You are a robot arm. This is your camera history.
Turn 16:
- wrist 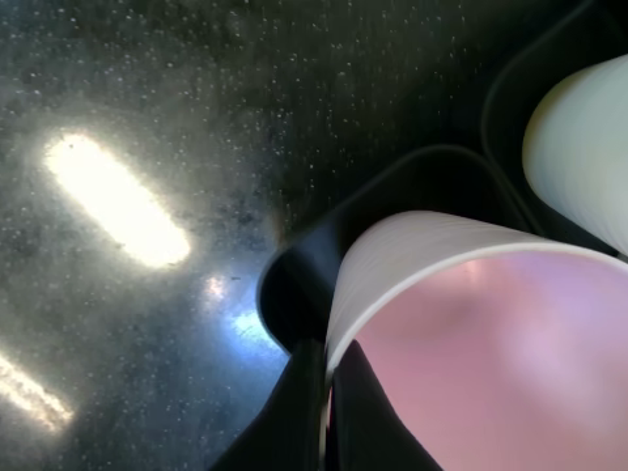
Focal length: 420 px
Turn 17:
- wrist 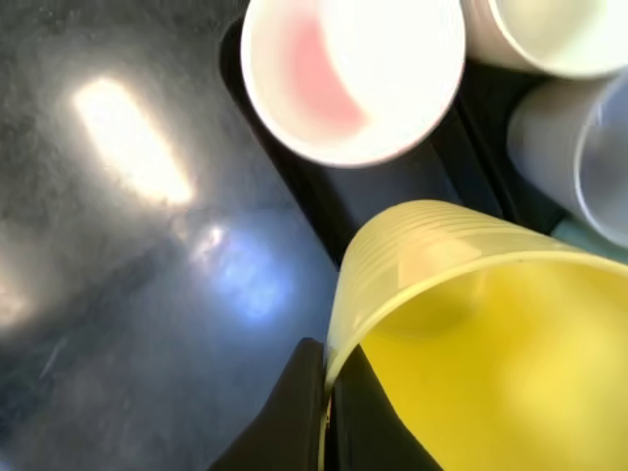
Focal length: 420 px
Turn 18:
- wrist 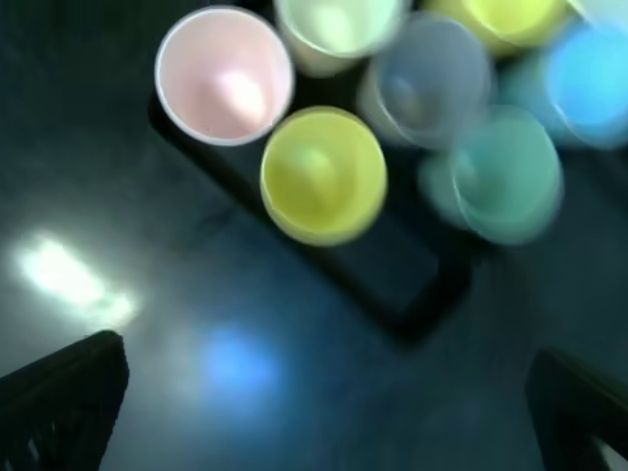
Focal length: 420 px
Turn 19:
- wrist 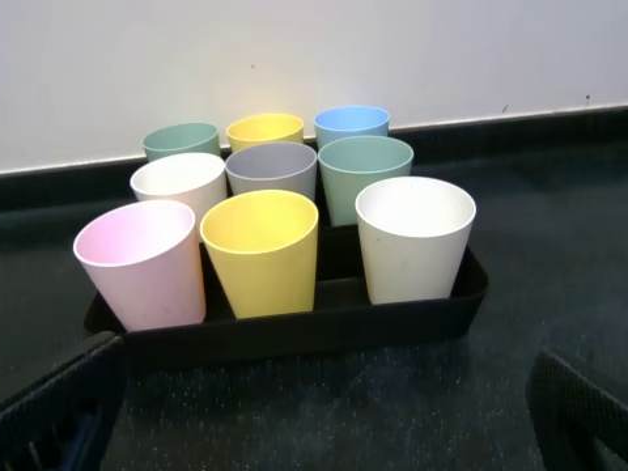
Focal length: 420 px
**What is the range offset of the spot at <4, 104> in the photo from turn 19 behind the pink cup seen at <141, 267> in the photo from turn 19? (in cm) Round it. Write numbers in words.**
Twenty-five centimetres.

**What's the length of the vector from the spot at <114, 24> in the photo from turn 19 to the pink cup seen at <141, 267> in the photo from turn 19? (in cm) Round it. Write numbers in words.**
Thirty-six centimetres.

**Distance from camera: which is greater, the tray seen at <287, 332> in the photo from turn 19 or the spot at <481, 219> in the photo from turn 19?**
The spot at <481, 219> in the photo from turn 19.

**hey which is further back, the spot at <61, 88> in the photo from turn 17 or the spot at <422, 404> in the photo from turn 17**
The spot at <61, 88> in the photo from turn 17.

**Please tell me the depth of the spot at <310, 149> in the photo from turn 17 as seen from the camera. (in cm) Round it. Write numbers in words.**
Fifteen centimetres.

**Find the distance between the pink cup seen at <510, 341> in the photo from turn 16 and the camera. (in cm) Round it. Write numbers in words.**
Thirteen centimetres.

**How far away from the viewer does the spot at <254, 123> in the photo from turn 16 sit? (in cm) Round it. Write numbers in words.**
Sixteen centimetres.

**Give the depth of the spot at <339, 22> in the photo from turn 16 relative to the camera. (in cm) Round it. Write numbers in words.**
Sixteen centimetres.

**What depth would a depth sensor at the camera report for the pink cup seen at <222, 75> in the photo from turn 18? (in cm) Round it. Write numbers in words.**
Twenty-eight centimetres.

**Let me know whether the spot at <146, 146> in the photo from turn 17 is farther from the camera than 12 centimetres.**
Yes.

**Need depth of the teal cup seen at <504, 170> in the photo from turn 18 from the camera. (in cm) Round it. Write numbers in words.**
Thirty-one centimetres.

